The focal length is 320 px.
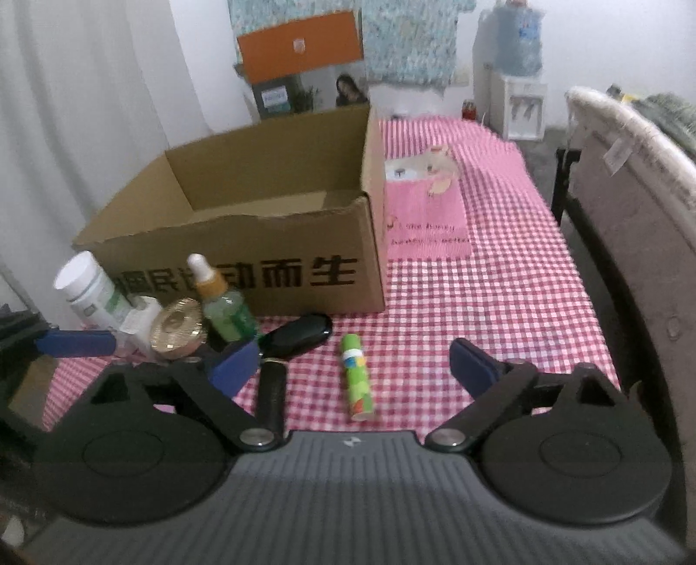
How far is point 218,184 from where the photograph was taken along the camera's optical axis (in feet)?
1.41

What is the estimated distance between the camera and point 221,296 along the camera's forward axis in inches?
8.62

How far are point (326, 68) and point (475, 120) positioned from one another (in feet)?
3.12

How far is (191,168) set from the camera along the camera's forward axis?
0.41 metres

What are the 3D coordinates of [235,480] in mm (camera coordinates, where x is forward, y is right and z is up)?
(44, -20, -36)

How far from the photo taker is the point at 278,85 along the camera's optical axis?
1064mm

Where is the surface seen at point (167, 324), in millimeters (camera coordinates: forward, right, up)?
(232, -154, -46)

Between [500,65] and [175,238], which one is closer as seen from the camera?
[175,238]

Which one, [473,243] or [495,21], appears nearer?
[473,243]

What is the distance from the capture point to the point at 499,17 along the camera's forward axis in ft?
3.66

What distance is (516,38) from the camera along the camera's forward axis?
1115mm

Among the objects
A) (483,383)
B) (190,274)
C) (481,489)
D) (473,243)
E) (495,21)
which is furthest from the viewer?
(495,21)

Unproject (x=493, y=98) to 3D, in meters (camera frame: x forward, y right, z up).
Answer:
(1.465, 0.745, 0.923)

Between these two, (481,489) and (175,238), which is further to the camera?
(175,238)

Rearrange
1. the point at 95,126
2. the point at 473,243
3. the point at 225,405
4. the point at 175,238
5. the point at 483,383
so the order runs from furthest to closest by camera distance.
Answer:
the point at 95,126 → the point at 473,243 → the point at 175,238 → the point at 483,383 → the point at 225,405

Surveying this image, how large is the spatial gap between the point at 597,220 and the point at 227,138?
71.9 cm

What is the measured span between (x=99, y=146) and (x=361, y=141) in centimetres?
124.7

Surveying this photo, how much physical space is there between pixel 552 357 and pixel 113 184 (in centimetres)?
150.1

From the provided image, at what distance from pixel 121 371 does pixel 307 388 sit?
167mm

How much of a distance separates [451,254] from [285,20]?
179.1 cm

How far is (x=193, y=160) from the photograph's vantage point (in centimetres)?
40.4

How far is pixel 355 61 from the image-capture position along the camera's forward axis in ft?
3.31

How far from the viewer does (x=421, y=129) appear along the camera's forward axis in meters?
0.53
